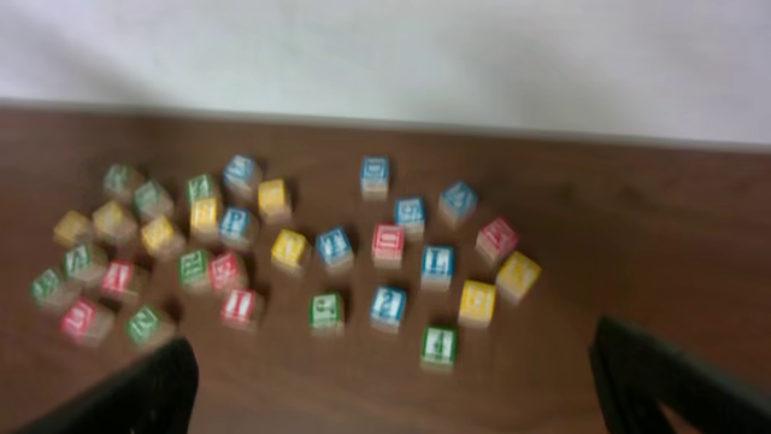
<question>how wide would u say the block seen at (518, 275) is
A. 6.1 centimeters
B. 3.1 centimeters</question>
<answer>B</answer>
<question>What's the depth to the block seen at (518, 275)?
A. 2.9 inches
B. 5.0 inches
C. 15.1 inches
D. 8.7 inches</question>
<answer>C</answer>
